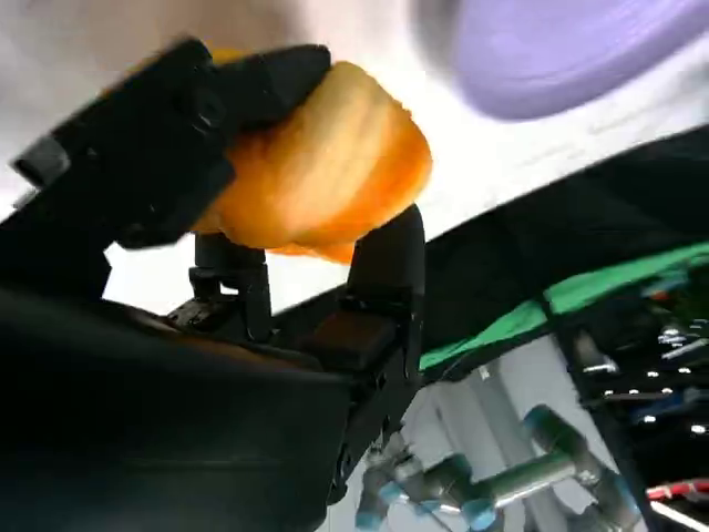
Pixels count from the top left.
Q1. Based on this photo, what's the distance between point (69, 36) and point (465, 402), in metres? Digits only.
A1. 1.489

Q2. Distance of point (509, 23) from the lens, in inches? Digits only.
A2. 8.0

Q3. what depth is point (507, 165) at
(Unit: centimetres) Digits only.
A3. 35.6

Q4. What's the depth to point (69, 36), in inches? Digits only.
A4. 5.3

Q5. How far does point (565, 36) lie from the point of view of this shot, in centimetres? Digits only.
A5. 22.7

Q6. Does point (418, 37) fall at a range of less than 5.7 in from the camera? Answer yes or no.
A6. No.

